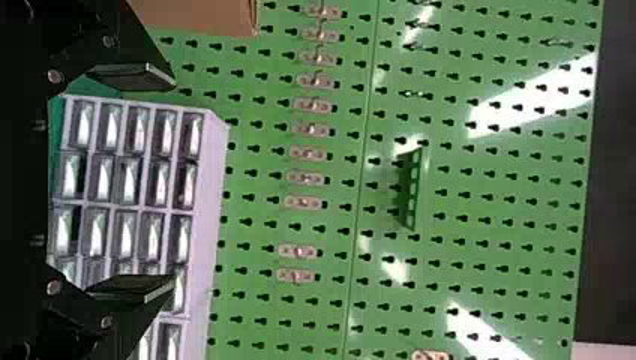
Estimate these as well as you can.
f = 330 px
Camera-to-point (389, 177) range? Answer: The estimated depth of point (389, 177) from the camera is 75.1 cm.
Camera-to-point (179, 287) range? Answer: The estimated depth of point (179, 287) from the camera is 55.2 cm.
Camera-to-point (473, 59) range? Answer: The estimated depth of point (473, 59) from the camera is 76.6 cm.
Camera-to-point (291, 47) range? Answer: The estimated depth of point (291, 47) from the camera is 74.6 cm.
